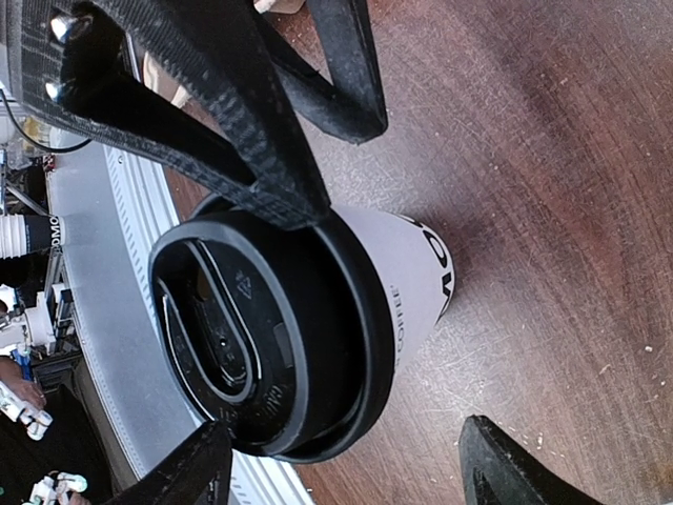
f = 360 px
Weighing the surface at (40,239) against the surface at (557,95) for camera distance, the nearer is the surface at (557,95).
From the lens, the surface at (162,80) is about 9.8 inches away.
The direct distance between the surface at (122,364) and the surface at (162,80) works out to 16.5 inches.
Measured from the camera, the surface at (122,364) is 17.8 inches away.
Between the surface at (172,404) and the surface at (407,409), the one that lies farther from the camera is the surface at (172,404).
